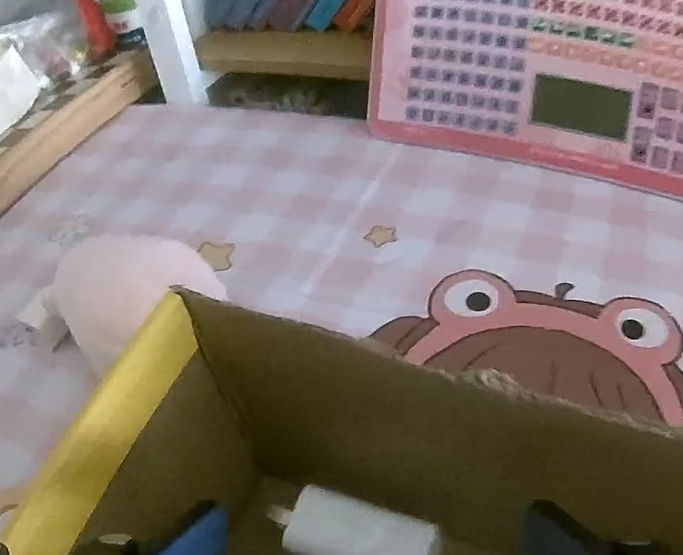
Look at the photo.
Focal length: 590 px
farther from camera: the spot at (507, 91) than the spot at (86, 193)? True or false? false
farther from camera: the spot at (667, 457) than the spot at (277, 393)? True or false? false
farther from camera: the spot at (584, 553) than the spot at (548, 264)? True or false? false
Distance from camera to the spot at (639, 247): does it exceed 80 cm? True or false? false
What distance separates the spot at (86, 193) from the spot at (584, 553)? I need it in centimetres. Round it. 47 cm
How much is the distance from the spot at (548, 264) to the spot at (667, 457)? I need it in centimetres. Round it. 21 cm
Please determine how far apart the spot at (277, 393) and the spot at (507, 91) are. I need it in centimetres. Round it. 30 cm
